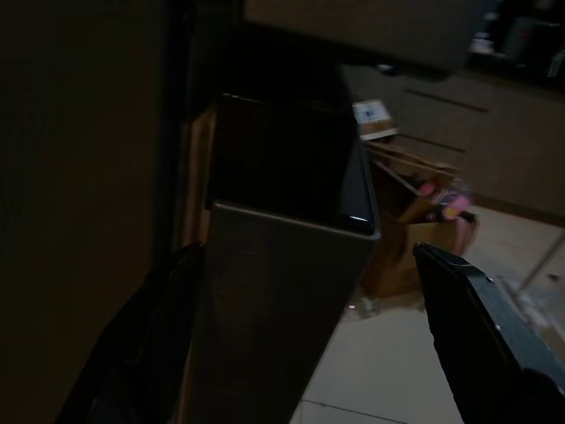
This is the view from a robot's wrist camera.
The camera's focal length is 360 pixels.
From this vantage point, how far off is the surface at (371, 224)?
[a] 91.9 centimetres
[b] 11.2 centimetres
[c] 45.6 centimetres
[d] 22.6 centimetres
[b]
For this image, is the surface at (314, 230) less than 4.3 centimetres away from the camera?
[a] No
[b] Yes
[a]
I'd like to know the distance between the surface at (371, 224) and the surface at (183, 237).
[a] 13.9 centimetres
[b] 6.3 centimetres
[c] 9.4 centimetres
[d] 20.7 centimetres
[b]
